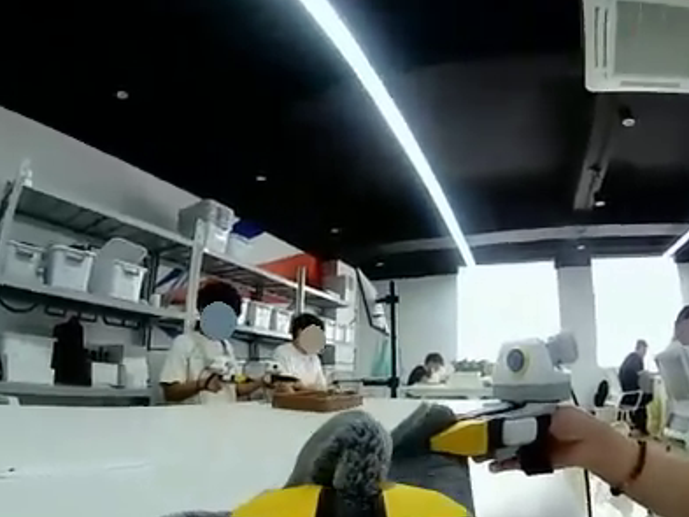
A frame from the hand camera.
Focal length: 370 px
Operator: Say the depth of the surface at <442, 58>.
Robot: 89.5 in or so.
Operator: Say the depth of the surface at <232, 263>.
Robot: 122.7 in or so.
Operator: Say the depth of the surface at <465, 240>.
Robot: 192.1 in or so.
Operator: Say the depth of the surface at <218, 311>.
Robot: 70.5 in or so.
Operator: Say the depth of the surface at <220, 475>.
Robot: 16.9 in or so.
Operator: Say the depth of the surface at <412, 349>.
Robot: 241.7 in or so.
